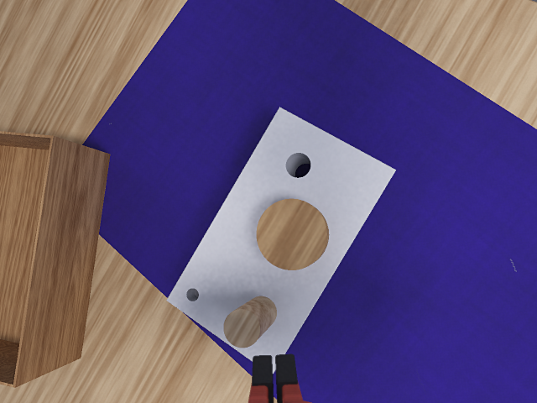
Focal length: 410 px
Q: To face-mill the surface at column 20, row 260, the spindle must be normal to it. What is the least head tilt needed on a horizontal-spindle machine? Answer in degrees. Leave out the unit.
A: 90
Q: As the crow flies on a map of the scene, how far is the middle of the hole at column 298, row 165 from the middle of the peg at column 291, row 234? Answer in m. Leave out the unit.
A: 0.04
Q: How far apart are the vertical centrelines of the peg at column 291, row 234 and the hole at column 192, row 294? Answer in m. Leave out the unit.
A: 0.08
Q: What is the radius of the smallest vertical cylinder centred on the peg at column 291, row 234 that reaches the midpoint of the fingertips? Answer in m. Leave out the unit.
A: 0.05
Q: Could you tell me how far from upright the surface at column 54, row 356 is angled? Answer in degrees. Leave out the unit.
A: 0
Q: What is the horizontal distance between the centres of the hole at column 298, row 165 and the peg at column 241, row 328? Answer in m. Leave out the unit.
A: 0.09
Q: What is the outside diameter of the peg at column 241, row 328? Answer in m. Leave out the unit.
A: 0.02
